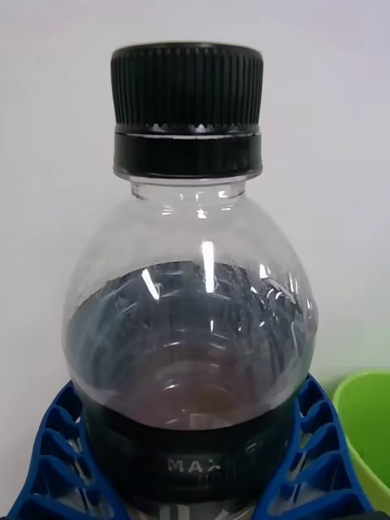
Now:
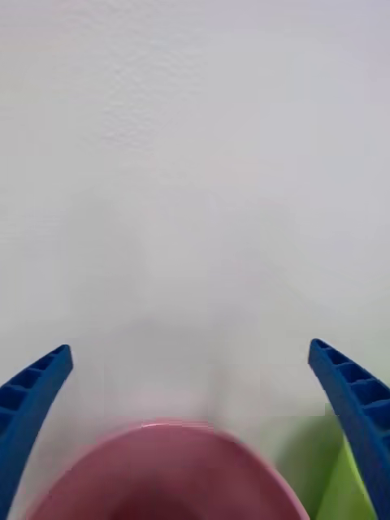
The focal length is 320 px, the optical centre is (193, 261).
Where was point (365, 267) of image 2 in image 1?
[349, 263]
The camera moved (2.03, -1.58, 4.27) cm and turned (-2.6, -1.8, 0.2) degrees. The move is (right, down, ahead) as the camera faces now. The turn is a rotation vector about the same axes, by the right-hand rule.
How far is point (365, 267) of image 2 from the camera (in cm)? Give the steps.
Match in image 1: (349, 263)
Lens distortion: small
With the camera's turn undone = (349, 263) rotated by (2.6, 1.8, -0.2) degrees = (362, 248)
Parallax in y = 248 - 267 = -19 px
Pixels from centre = 248 - 261 = -13 px
Depth = (focal length * move down - pixels from centre * move ahead) / parallax = (320 * (-1.58) - (-13) * 4.27) / (-19) = (-505.6 - (-55.51)) / (-19) = -450.09 / (-19) = 23.7 cm
